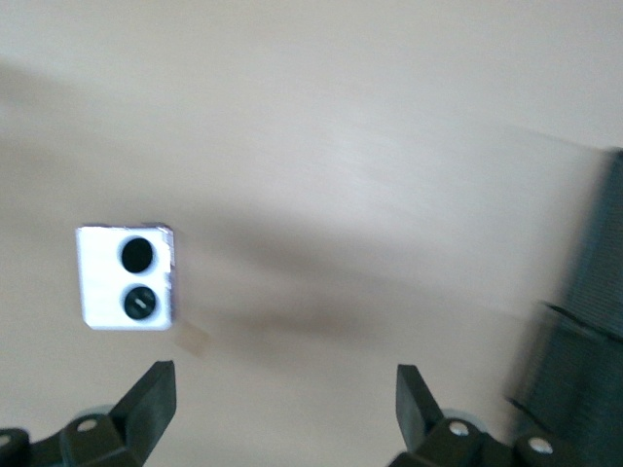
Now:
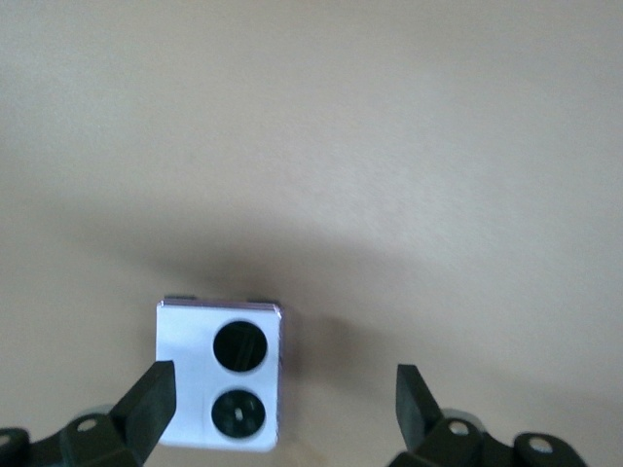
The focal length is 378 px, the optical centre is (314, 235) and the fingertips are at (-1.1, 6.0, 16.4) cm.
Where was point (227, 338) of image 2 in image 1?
[128, 250]
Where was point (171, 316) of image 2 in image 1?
[87, 235]
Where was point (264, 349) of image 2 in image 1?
[155, 257]
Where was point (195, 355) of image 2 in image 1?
[106, 262]
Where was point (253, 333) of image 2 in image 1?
[147, 244]
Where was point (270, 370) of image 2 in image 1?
[161, 272]
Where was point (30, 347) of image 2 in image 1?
out of view
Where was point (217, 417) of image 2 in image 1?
[125, 306]
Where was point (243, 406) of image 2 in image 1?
[143, 297]
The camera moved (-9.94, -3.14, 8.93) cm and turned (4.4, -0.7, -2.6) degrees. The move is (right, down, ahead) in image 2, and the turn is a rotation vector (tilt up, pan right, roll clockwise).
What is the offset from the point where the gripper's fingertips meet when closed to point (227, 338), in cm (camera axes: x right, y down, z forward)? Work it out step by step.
Same point in image 1: (128, 250)
Lens distortion: small
Without the rotation = (128, 250) rotated by (-4.4, 0.7, 2.6) degrees = (132, 271)
Parallax in x = 132 - 227 = -95 px
Pixels from centre = 132 - 314 = -182 px
Depth = (focal length * move right - pixels from centre * move ahead) / parallax = (378 * (-9.94) - (-182) * 8.93) / (-95) = (-3757.32 - (-1625.26)) / (-95) = -2132.06 / (-95) = 22.4 cm
Right of the camera = (x - centre x) * depth / focal length = (227 - 314) * 22.4 / 378 = -5.2 cm
Down from the camera = (y - centre y) * depth / focal length = (338 - 235) * 22.4 / 378 = 6.1 cm
Offset = (right, down, depth) - fingertips = (-5.2, 6.1, 22.4) - (-1.1, 6.0, 16.4) = (-4.1, 0.1, 6.0) cm
Between the fingers? no
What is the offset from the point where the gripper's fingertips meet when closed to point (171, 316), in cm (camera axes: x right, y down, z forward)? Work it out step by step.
Same point in image 1: (87, 235)
Lens distortion: small
Without the rotation = (87, 235) rotated by (-4.4, 0.7, 2.6) degrees = (92, 254)
Parallax in x = 92 - 171 = -79 px
Pixels from centre = 92 - 314 = -222 px
Depth = (focal length * move right - pixels from centre * move ahead) / parallax = (378 * (-9.94) - (-222) * 8.93) / (-79) = (-3757.32 - (-1982.46)) / (-79) = -1774.86 / (-79) = 22.5 cm
Right of the camera = (x - centre x) * depth / focal length = (171 - 314) * 22.5 / 378 = -8.5 cm
Down from the camera = (y - centre y) * depth / focal length = (316 - 235) * 22.5 / 378 = 4.8 cm
Offset = (right, down, depth) - fingertips = (-8.5, 4.8, 22.5) - (-1.1, 6.0, 16.4) = (-7.4, -1.2, 6.1) cm
Between the fingers? no
